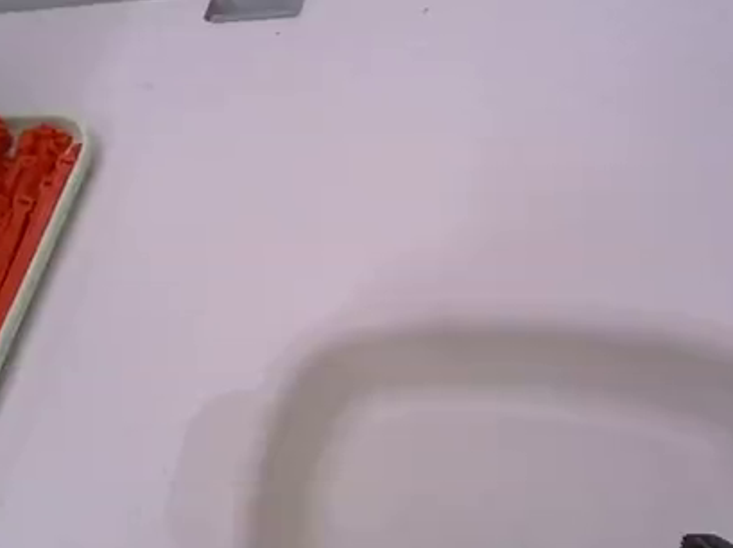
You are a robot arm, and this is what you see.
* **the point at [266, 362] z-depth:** 0.306 meters
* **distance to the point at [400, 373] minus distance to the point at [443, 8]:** -0.142 meters
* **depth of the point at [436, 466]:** 0.267 meters
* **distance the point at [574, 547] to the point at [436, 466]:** 0.056 meters
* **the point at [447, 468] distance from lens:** 0.266 meters
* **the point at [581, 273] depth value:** 0.307 meters
